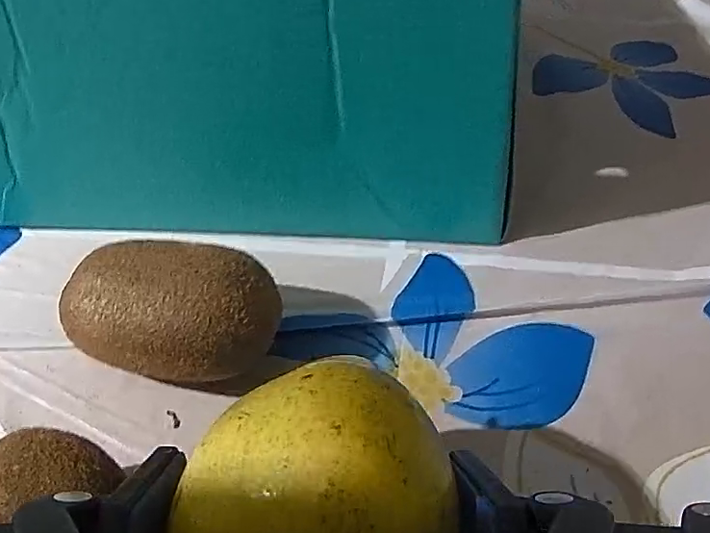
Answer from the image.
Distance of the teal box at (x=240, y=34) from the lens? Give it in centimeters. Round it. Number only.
20
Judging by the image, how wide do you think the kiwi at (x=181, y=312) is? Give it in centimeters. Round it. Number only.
4
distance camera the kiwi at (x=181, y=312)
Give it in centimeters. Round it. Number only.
19
